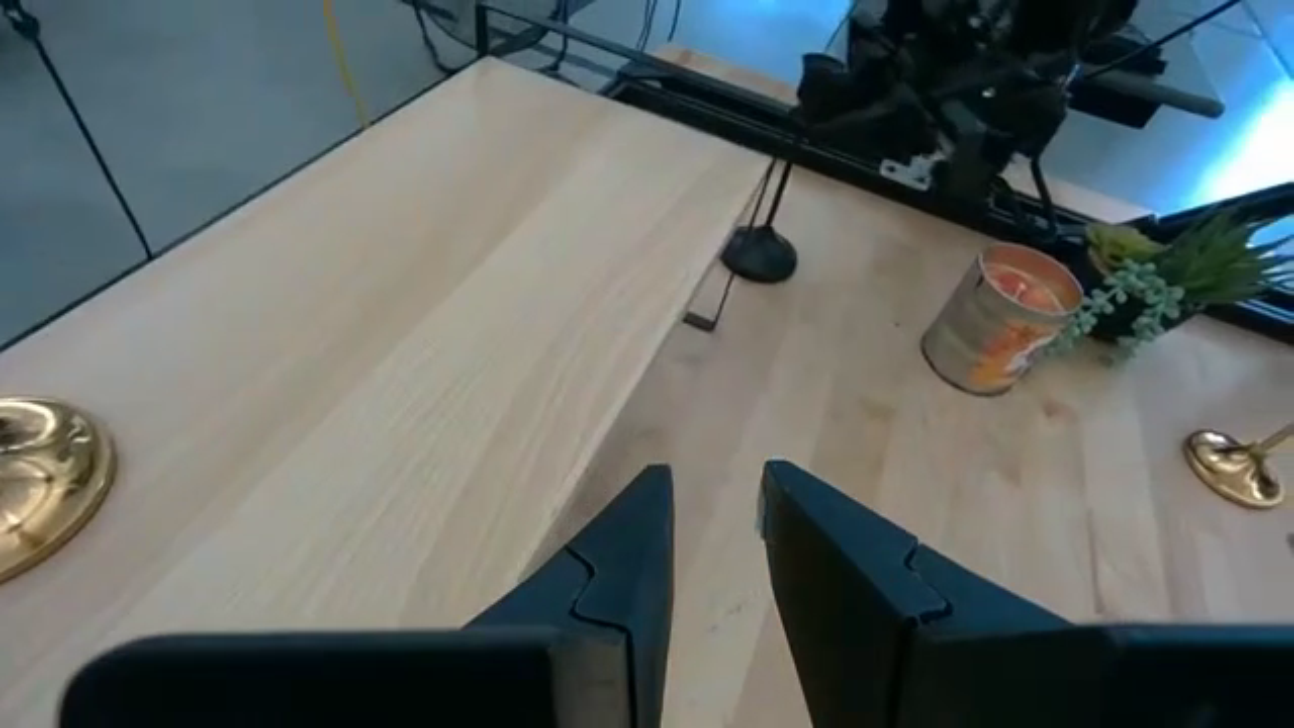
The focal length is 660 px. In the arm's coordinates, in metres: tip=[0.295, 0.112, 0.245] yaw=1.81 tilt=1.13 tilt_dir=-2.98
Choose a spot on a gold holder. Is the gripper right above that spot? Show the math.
Gold holder: pixel (55, 445)
Where the gripper would land: (626, 698)
Error right in the picture ≈ -0.180 m
Error up in the picture ≈ 0.057 m
Picture right, in the arm's axes = (cos(yaw), sin(yaw)) = (cos(1.81), sin(1.81)) = (-0.237, 0.972)
Picture up, in the arm's axes = (-sin(yaw), cos(yaw)) = (-0.972, -0.237)
Move = error right × picture right + error up × picture up = -0.180 × (-0.237, 0.972) + 0.057 × (-0.972, -0.237) = (-0.013, -0.188) m
Goal = tip + move = (0.295, 0.112) + (-0.013, -0.188) = (0.282, -0.076) m
Distance to move = √((-0.013)² + (-0.188)²) = 0.188 m
Lined up (within 0.02 m)? 0.188 ≥ 0.02, so no
